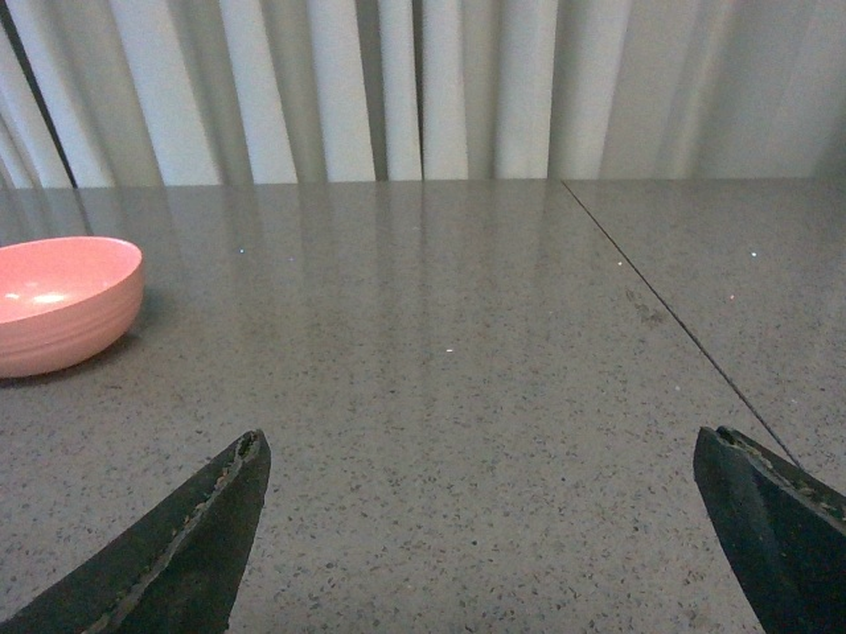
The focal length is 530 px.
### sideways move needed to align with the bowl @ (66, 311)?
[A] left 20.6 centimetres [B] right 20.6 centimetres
[A] left 20.6 centimetres

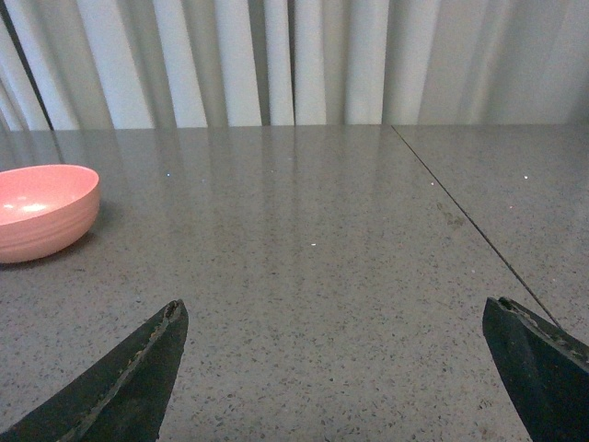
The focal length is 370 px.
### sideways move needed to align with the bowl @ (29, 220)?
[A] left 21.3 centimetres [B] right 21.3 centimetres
[A] left 21.3 centimetres

